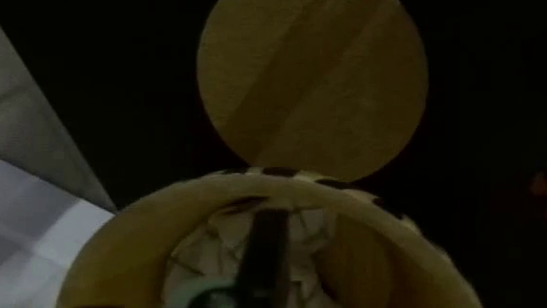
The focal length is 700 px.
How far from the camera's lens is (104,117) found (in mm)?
604

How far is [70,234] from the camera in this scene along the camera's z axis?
4.614ft

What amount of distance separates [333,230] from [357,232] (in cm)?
2.3

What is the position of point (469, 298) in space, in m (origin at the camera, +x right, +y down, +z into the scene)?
(0.119, 0.088, 0.415)

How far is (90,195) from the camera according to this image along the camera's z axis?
152.4cm

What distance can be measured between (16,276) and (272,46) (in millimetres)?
895

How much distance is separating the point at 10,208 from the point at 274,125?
99.4 centimetres

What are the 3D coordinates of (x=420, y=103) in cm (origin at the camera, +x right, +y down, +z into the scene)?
(11.6, -4.0, 53.9)

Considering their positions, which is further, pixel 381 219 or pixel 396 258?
pixel 396 258

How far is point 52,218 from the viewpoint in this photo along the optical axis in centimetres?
142.5

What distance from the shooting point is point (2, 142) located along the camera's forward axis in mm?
1525

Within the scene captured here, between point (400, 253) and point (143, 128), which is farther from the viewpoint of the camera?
point (143, 128)

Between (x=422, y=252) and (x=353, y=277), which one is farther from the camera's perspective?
(x=353, y=277)

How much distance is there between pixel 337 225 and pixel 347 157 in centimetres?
5.6

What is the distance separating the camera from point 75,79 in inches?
23.54

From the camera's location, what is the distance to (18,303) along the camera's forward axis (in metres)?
1.212

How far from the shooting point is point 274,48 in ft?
1.796
